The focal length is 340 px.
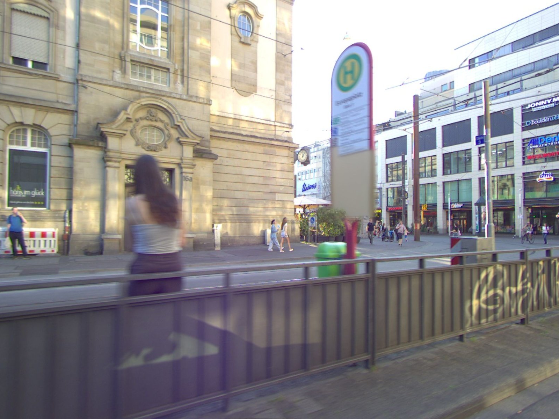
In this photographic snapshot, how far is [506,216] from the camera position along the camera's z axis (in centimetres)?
5702

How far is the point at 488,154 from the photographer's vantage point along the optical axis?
7786mm

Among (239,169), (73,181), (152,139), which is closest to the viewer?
(73,181)

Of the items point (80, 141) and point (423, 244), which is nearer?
point (80, 141)

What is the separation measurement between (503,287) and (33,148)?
17.4 m

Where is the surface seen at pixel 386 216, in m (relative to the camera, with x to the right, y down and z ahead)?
(20.21, 1.26, 66.40)

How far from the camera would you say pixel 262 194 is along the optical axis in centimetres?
2145

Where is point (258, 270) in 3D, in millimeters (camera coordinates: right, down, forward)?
(-653, 1786, 10458)

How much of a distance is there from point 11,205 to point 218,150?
1037cm

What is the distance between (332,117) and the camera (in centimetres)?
338

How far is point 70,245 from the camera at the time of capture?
14.3m

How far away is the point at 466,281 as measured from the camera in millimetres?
4041

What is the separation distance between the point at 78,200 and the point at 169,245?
1471cm

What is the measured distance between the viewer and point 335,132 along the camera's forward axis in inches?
133

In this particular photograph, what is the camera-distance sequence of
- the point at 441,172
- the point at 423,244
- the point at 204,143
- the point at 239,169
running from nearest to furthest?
the point at 204,143
the point at 239,169
the point at 423,244
the point at 441,172

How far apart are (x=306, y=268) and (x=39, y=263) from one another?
856 cm

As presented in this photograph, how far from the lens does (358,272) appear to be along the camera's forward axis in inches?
406

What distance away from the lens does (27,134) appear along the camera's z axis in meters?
14.6

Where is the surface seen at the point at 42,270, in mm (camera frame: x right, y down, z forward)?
(-6621, 1642, 9307)

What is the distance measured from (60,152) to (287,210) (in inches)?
511

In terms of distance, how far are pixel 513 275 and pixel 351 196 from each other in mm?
2918

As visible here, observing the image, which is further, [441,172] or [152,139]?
[441,172]

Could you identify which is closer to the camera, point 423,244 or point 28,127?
point 28,127
